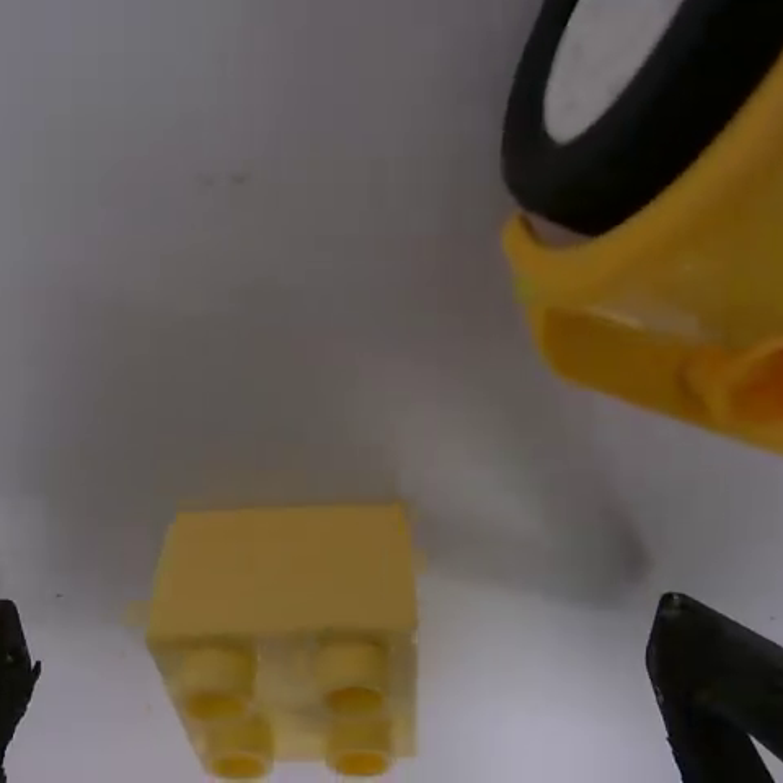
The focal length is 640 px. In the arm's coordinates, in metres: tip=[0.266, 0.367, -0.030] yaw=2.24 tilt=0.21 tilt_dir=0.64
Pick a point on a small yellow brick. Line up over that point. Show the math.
Small yellow brick: at (286, 575)
Going straight down, the gripper lands at: (339, 633)
Gap right in the image ≈ -0.006 m
Gap up in the image ≈ 0.020 m
Image right, in the arm's axes = (cos(yaw), sin(yaw)) = (cos(2.24), sin(2.24)) = (-0.620, 0.784)
Image up, in the arm's axes = (-sin(yaw), cos(yaw)) = (-0.784, -0.620)
Move = gap right × image right + gap up × image up = -0.006 × (-0.620, 0.784) + 0.020 × (-0.784, -0.620) = (-0.012, -0.017) m
Goal = tip + move = (0.266, 0.367) + (-0.012, -0.017) = (0.254, 0.350) m
Length of the move = √((-0.012)² + (-0.017)²) = 0.021 m
Lined up before the move (within 0.02 m)? 0.021 ≥ 0.02, so no
